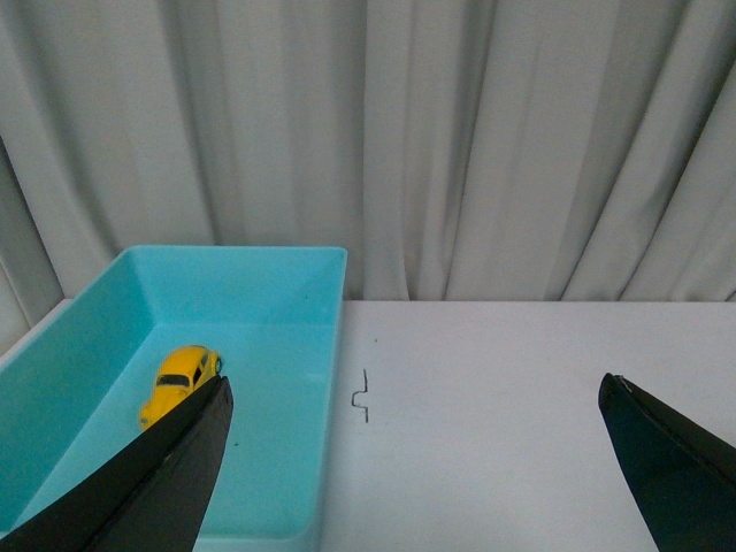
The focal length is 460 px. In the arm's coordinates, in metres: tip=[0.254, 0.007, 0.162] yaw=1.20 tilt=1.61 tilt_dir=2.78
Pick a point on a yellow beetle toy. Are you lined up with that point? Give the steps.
Yellow beetle toy: pixel (179, 380)
Spot straight below the gripper: below the picture
Offset right in the picture ≈ -0.175 m
Offset up in the picture ≈ 0.245 m
Picture right, in the arm's axes = (cos(yaw), sin(yaw)) = (cos(1.20), sin(1.20)) = (0.362, 0.932)
Picture up, in the arm's axes = (-sin(yaw), cos(yaw)) = (-0.932, 0.362)
Move = offset right * picture right + offset up * picture up = -0.175 * (0.362, 0.932) + 0.245 * (-0.932, 0.362) = (-0.292, -0.074) m
Target = tip + move = (0.254, 0.007) + (-0.292, -0.074) = (-0.038, -0.067) m
Length of the move = sqrt((-0.292)^2 + (-0.074)^2) = 0.301 m
Lined up (within 0.02 m)? 0.301 >= 0.02, so no
